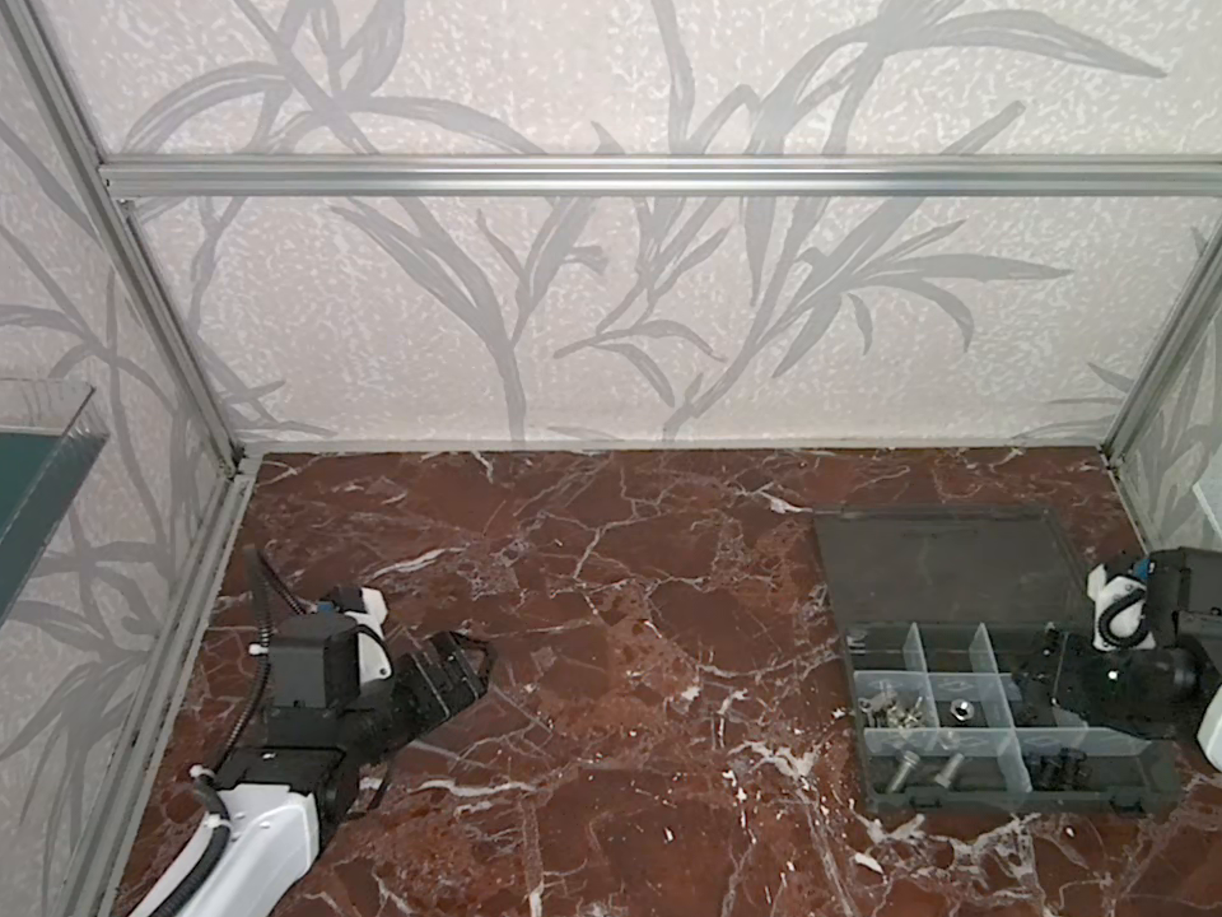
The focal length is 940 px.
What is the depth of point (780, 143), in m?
0.967
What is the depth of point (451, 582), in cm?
110.3
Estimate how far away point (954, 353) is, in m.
1.174
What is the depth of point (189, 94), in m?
0.918
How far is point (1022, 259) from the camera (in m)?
1.069
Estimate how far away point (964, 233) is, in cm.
104.5
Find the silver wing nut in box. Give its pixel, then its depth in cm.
(882, 708), 96.2 cm
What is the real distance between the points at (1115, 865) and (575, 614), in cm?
59.9
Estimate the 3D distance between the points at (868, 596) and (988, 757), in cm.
22.2
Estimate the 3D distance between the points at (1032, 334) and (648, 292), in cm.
47.7
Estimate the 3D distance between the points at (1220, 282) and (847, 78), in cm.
49.0
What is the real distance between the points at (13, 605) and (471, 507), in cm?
56.0
